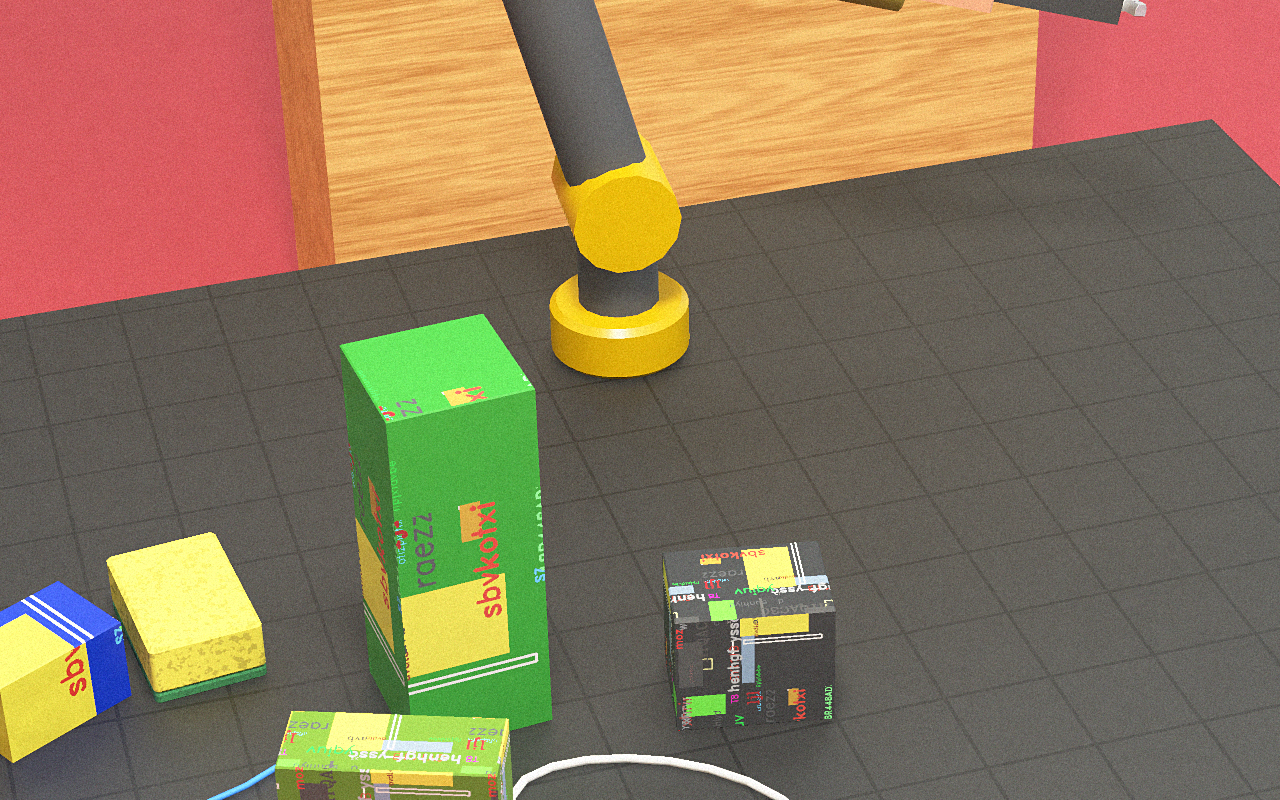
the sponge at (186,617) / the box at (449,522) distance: 0.2 m
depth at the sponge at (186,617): 1.5 m
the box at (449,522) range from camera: 1.4 m
